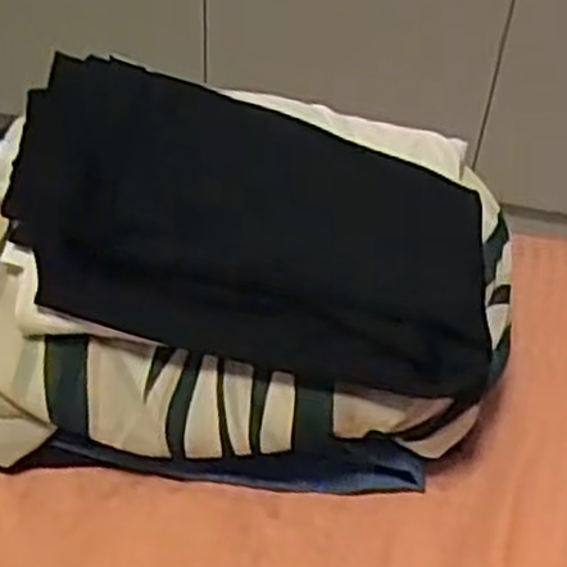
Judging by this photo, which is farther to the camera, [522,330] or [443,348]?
[522,330]

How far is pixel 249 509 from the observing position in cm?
54.3

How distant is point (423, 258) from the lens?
522 mm

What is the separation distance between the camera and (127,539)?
521mm

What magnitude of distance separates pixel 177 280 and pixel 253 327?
0.046 metres

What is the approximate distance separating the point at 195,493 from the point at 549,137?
89.2cm

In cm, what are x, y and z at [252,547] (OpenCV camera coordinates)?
(-1.8, 14.8, 52.3)

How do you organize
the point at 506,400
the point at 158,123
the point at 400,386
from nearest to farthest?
1. the point at 400,386
2. the point at 158,123
3. the point at 506,400

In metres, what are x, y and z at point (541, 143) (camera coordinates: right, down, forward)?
(0.350, -0.189, 1.289)

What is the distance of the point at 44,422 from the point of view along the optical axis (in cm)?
52.3

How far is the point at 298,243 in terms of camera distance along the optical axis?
1.665 feet

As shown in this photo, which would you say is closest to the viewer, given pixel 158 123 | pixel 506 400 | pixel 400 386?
pixel 400 386

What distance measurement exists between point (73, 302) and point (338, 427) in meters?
0.156

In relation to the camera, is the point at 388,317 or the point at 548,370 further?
the point at 548,370

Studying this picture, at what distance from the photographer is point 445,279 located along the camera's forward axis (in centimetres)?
51.3

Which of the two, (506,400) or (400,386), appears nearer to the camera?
(400,386)

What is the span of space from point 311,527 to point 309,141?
22.8cm

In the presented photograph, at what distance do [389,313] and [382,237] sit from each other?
5.4 cm

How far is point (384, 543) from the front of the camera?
1.718 feet

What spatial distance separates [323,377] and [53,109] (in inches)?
8.20

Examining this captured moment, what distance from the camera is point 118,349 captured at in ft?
1.705

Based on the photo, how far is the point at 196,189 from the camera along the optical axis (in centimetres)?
51.2

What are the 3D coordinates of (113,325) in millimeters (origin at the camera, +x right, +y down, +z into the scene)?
(-90, 22, 500)
